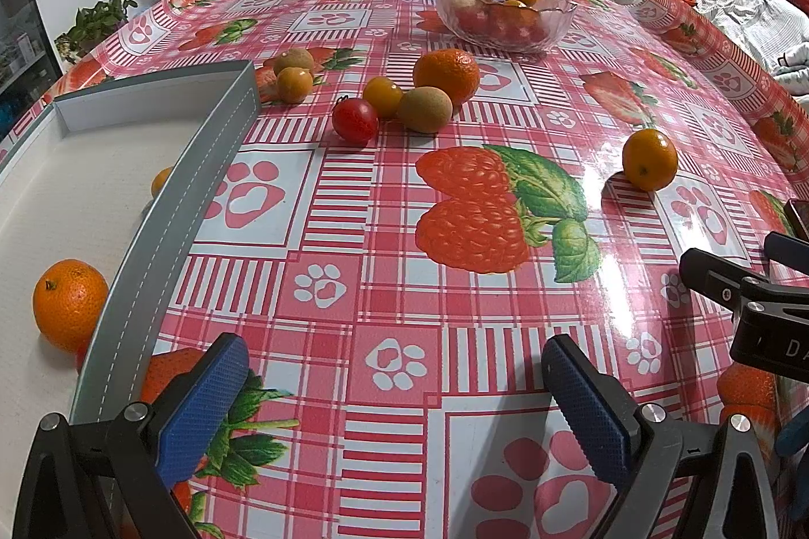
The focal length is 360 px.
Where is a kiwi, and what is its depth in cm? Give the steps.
Location: (424, 110)
Endpoints: (400, 101), (451, 117)
Span in the image = √((451 - 400)² + (117 - 101)²) = 53 px
True span ≈ 2.8 cm
Distance = focal length · true span / span in the image = 360 · 2.8 / 53 = 19.0 cm
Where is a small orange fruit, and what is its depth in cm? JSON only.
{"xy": [648, 154], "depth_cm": 14.7}
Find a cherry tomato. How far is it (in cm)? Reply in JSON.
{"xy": [354, 115], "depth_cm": 16.9}
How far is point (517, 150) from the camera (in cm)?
18.1
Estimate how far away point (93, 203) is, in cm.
15.4
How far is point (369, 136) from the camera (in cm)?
17.6
